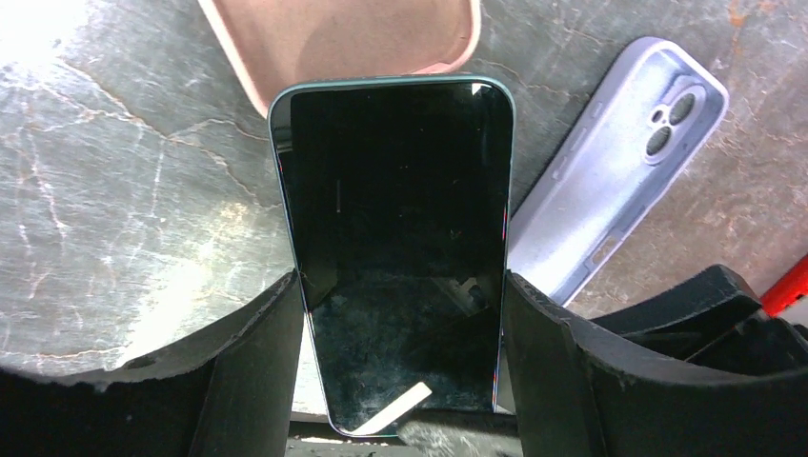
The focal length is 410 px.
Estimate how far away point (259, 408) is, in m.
0.091
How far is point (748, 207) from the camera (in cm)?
29.0
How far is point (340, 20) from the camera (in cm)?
12.4
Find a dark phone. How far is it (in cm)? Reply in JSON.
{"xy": [391, 147], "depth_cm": 12.3}
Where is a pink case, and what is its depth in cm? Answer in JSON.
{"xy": [292, 42], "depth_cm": 12.3}
